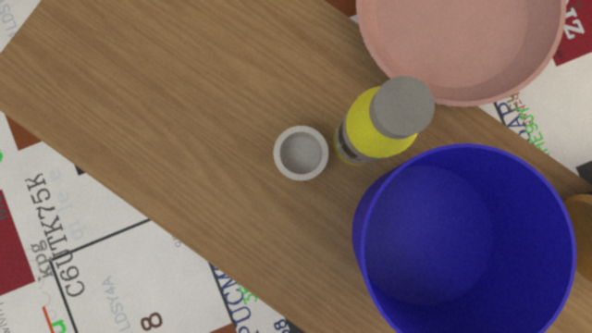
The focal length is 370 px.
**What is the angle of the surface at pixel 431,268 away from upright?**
90°.

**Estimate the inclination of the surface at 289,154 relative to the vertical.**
90°.

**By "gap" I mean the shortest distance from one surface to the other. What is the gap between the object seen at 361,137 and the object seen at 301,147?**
0.8 cm.

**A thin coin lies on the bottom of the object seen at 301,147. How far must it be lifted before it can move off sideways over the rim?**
2.1 cm.

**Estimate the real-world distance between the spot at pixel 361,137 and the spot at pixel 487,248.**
17.8 cm.

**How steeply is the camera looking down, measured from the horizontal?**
87°.

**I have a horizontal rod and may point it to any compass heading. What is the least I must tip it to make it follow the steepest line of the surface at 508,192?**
85°.

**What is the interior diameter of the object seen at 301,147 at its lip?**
3.4 cm.

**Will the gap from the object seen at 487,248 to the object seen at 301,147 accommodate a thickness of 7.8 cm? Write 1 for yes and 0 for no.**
0

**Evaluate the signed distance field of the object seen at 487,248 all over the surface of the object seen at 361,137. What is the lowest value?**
0.8 cm.

